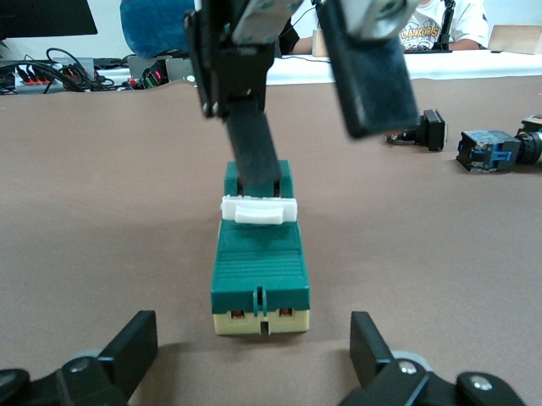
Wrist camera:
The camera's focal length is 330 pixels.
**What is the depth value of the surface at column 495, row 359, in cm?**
Somewhere near 14.2 cm.

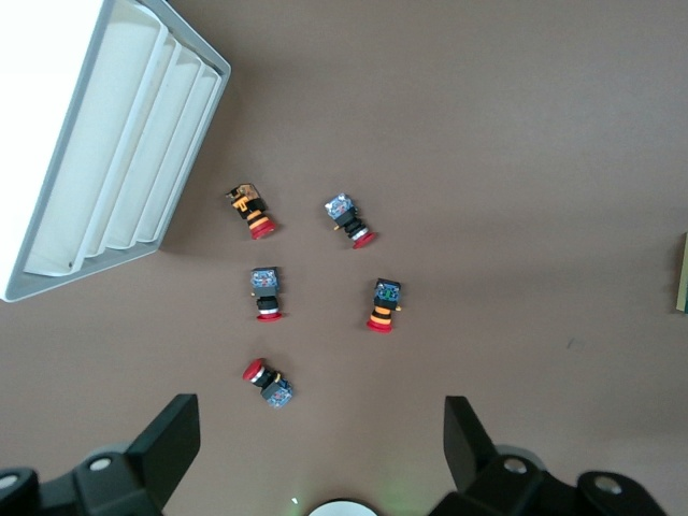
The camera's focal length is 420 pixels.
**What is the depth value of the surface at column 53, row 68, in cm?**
Somewhere near 30.9 cm.

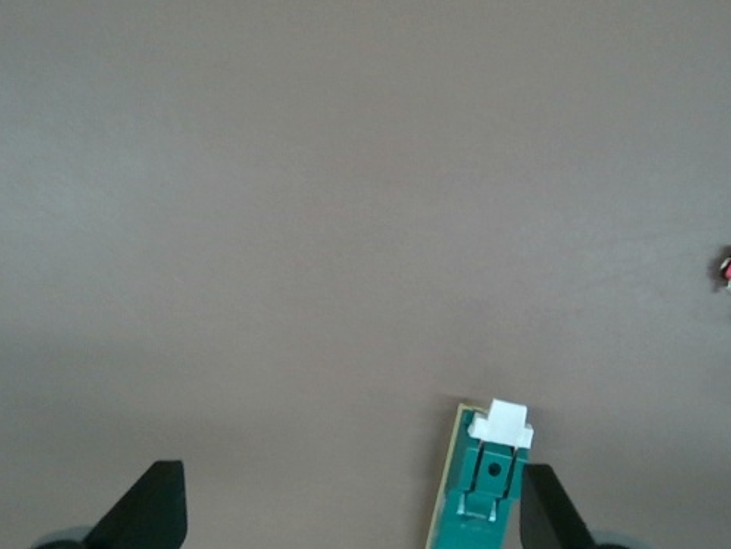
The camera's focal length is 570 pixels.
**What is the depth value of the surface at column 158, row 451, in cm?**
Somewhere near 39.9 cm.

